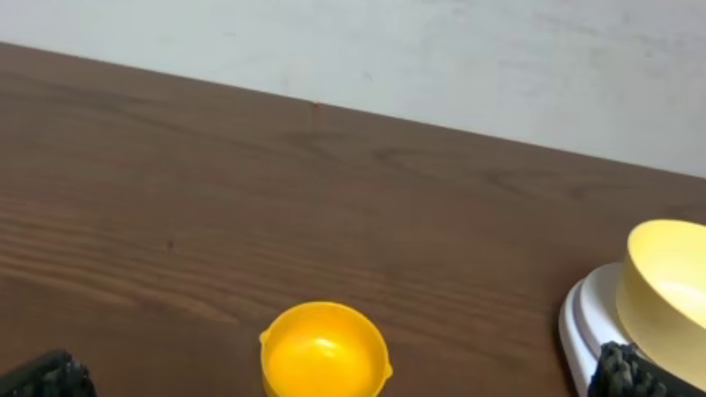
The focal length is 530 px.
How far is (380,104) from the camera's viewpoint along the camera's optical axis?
0.609 metres

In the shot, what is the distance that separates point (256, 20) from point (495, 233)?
33.1 centimetres

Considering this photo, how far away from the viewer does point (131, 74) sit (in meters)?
0.577

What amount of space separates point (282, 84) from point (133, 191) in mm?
247

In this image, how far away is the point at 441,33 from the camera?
0.566 meters

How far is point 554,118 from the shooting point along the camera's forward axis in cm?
61.7

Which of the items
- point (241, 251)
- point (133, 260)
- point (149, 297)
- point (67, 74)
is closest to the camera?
point (149, 297)

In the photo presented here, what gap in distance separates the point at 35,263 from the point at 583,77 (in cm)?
55.3

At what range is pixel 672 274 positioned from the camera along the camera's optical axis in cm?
35.8

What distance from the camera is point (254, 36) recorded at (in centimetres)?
57.1

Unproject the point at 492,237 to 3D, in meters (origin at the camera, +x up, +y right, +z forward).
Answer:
(-0.032, 0.115, 0.442)

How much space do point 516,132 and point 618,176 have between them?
12.0 cm

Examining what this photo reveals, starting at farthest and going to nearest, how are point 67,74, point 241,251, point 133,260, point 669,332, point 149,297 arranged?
point 67,74 > point 241,251 > point 133,260 > point 149,297 > point 669,332

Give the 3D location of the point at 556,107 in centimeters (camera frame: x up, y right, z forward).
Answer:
(10.4, 23.1, 61.0)

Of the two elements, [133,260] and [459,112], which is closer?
[133,260]

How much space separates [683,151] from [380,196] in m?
0.414

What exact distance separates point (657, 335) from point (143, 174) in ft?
1.222

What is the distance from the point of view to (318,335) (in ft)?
0.973

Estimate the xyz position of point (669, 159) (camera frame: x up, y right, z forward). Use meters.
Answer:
(0.046, 0.381, 0.644)

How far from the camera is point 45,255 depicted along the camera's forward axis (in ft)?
1.087

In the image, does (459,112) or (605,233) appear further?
(459,112)

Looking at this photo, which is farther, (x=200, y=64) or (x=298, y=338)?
(x=200, y=64)

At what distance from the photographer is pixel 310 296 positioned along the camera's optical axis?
0.346 metres
